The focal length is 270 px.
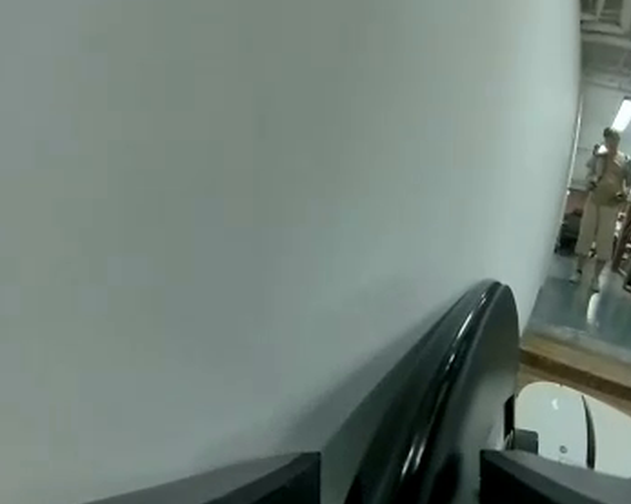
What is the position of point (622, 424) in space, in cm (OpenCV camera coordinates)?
(86.8, 46.9, 36.1)

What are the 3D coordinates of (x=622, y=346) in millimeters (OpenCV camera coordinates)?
(1993, 526, 1005)

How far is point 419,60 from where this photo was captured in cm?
12.3

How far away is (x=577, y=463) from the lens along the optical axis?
29.3 cm

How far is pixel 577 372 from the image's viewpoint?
3.270 feet

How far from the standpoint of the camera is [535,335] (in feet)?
4.502

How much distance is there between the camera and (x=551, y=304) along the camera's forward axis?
166.7 cm

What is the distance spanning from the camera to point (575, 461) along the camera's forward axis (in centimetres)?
29.9

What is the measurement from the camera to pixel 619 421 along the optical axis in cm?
37.7

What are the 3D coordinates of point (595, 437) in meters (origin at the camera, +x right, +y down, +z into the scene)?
(0.687, 0.450, 0.348)

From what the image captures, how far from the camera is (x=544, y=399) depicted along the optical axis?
503mm

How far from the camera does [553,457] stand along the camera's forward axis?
33.0 centimetres
